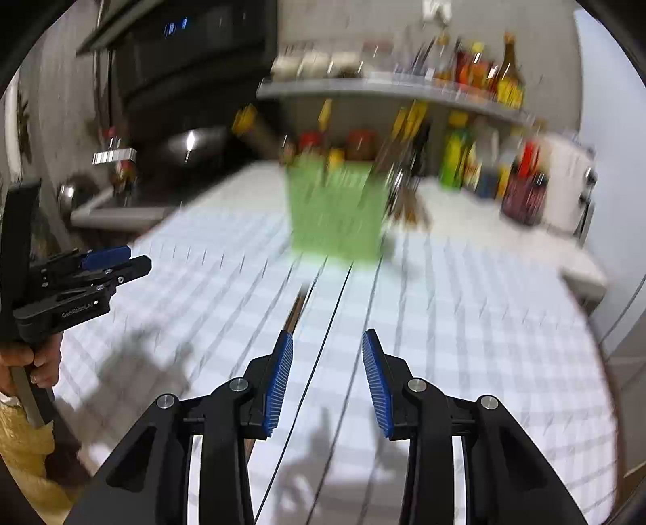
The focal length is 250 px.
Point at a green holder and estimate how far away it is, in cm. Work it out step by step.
Position in the image: (337, 212)
Opposite edges: (289, 203), (384, 214)
Size in the image = √((384 − 289)² + (214 − 203)²) = 96 px
Physical size ≈ 13.1 cm
Distance = focal length × physical size ÷ size in the image = 250 × 13.1 ÷ 96 = 34.1 cm
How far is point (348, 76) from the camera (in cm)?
53.5
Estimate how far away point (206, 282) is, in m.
0.343
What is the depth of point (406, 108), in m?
0.612
